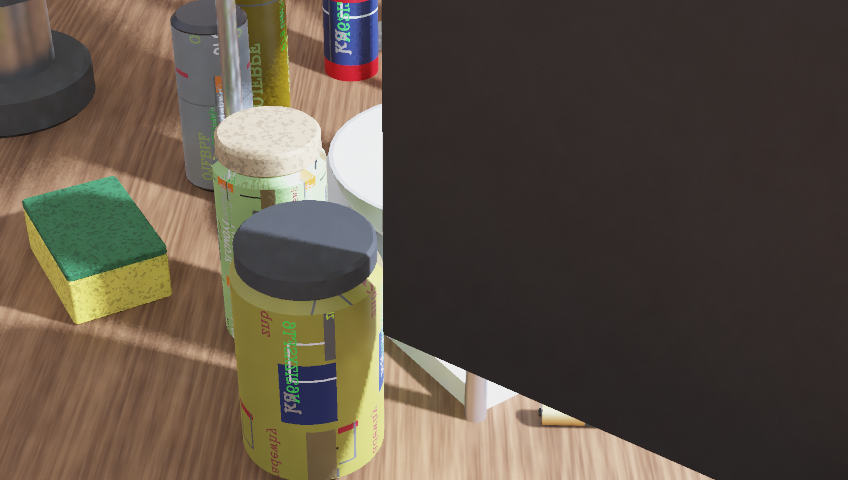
(1) camera to the sponge seen at (97, 249) distance pls
Give it in cm. Number only.
Solution: 83.4
(2) camera to the jar seen at (309, 339) distance pls
Give it in cm. Number only.
Solution: 65.8
(3) camera to the point at (305, 240) distance pls
Give it in cm. Number only.
Solution: 66.8
(4) camera to the point at (409, 311) distance pls
Give it in cm. Number only.
Solution: 65.5
(5) camera to the point at (639, 399) distance pls
Give it in cm. Number only.
Solution: 59.4
(6) camera to the point at (672, 402) distance pls
Give it in cm. Number only.
Solution: 58.3
(7) Compute the depth of the point at (348, 43) in camera coordinates. Give it in cm. Number only.
Solution: 109.6
